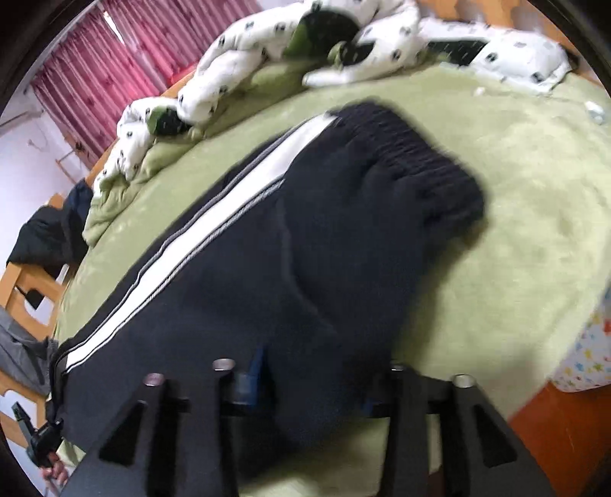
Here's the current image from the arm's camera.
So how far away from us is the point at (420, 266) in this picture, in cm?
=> 11.2 centimeters
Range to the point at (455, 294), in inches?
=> 4.4 inches
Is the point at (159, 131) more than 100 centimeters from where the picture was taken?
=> No
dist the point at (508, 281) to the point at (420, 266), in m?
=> 0.059 meters
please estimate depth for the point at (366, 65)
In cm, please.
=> 36.2 centimeters
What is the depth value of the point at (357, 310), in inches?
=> 4.2 inches
